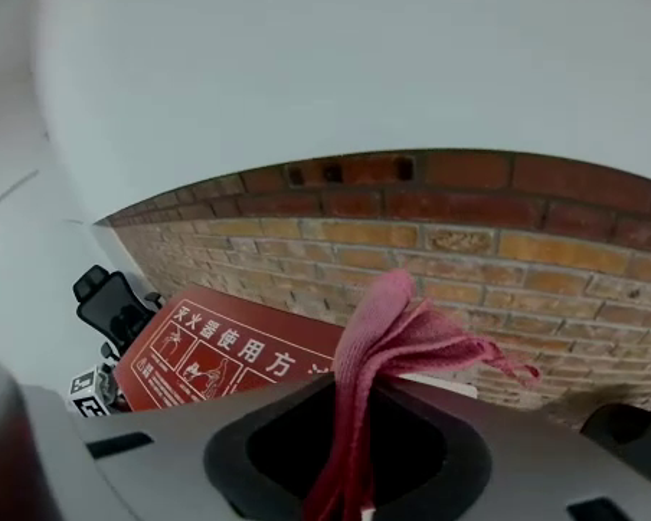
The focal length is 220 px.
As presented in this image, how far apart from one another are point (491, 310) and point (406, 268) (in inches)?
7.65

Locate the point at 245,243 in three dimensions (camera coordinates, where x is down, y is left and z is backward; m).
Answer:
(-0.048, 0.230, -0.616)

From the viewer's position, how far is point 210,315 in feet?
0.858

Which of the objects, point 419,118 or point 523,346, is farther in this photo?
point 523,346

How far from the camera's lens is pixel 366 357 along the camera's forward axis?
0.098 meters

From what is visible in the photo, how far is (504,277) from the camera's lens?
11.73 inches

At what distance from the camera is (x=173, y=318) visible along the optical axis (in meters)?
0.281

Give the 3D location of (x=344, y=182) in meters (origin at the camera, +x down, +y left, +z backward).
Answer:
(-0.132, -0.031, -0.352)

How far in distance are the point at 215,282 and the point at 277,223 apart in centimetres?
60.9

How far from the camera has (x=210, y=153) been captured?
0.260 meters

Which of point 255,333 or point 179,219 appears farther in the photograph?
point 179,219

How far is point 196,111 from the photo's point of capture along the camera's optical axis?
0.751ft

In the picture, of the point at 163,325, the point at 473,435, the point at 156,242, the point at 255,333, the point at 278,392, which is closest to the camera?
the point at 473,435

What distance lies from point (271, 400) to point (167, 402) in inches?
8.06

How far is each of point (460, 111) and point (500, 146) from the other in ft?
0.123

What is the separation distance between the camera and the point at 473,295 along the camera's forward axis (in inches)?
13.89

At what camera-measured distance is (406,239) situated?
1.178 feet

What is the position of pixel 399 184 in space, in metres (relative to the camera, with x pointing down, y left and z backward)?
(-0.116, -0.111, -0.309)

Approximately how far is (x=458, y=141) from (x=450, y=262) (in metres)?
0.261

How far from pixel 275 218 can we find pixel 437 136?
0.403m

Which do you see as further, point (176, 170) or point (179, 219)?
point (179, 219)

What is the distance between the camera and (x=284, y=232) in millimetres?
503

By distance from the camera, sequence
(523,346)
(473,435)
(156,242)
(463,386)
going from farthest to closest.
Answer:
(156,242)
(463,386)
(523,346)
(473,435)
